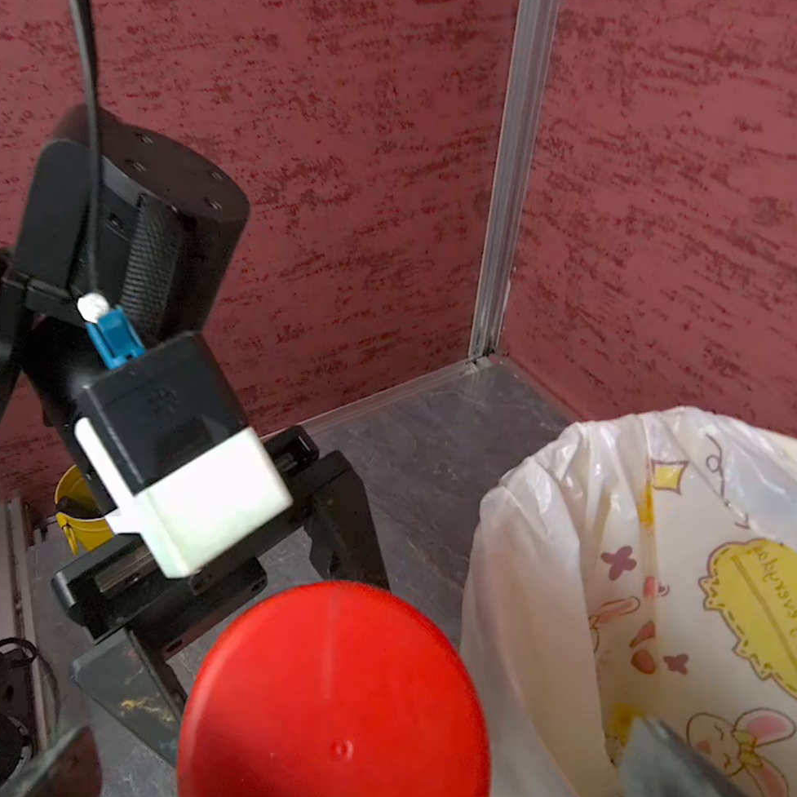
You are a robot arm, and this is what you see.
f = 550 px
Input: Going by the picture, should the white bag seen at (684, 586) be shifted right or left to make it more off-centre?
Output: Right.
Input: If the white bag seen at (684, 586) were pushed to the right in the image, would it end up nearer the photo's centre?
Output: No.
